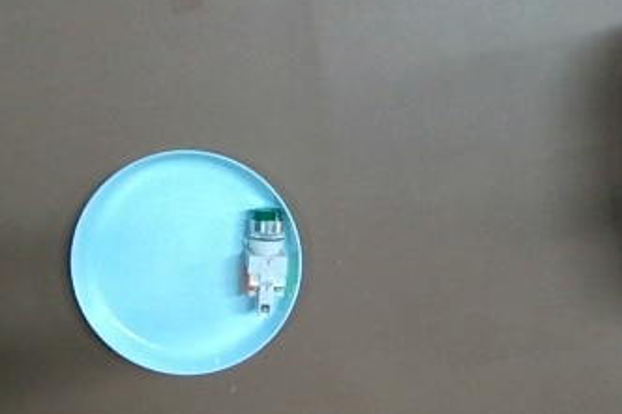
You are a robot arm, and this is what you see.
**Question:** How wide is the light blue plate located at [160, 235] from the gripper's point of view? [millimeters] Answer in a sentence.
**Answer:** For the light blue plate located at [160, 235], the width is 183 millimeters.

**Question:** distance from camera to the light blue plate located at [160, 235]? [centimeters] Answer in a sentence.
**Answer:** Along the camera's viewing axis, the light blue plate located at [160, 235] is 59 centimeters out.

